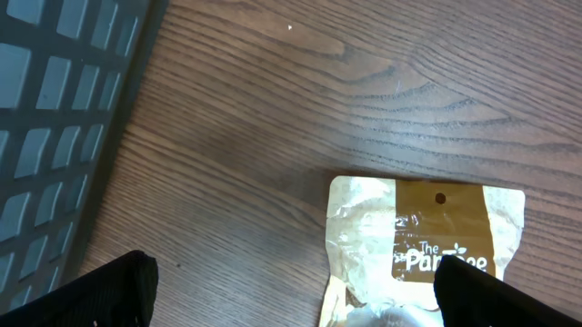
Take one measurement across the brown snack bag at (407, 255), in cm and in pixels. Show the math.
Actual span ≈ 12.4 cm
Edges: (327, 250), (507, 263)
Span in pixels = sqrt((507 - 327)^2 + (263 - 250)^2) = 180 px
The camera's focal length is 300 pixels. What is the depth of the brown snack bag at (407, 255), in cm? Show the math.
Distance = focal length * actual span / span in pixels = 300 * 12.4 / 180 = 20.7 cm
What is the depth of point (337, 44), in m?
0.221
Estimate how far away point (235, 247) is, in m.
0.246
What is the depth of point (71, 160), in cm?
17.7
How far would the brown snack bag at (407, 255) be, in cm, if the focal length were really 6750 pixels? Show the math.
Distance = focal length * actual span / span in pixels = 6750 * 12.4 / 180 = 465.0 cm
